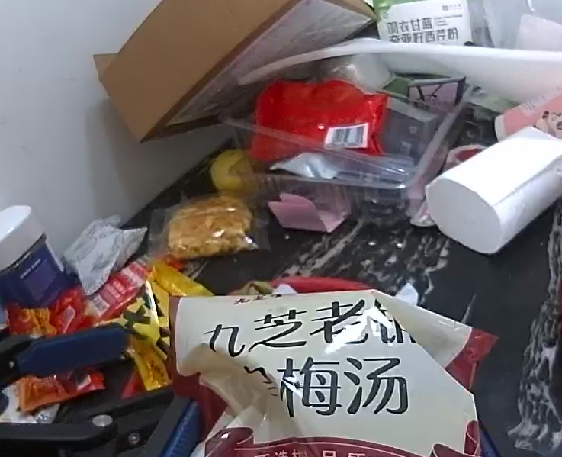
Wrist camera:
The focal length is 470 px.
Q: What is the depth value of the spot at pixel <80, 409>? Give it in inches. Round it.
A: It's 13 inches away.
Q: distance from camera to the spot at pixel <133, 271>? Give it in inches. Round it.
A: Maybe 17 inches.
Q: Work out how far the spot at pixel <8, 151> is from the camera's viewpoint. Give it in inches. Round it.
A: It's 17 inches away.
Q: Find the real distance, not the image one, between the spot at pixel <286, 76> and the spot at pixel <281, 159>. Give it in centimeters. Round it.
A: The distance is about 10 centimeters.
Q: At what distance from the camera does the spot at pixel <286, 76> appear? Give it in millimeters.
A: It's 493 millimeters away.
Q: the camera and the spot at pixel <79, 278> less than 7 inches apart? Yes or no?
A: no
